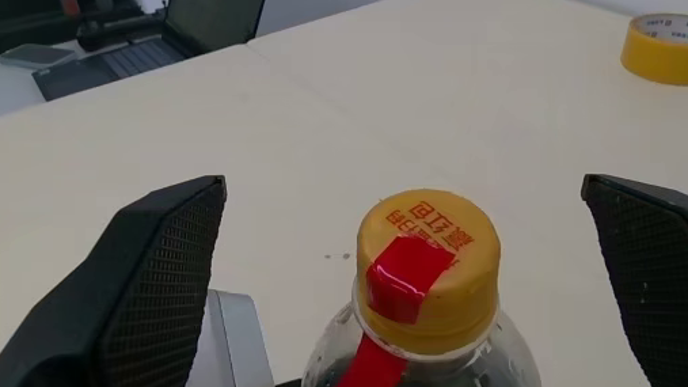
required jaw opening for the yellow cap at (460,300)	3 centimeters
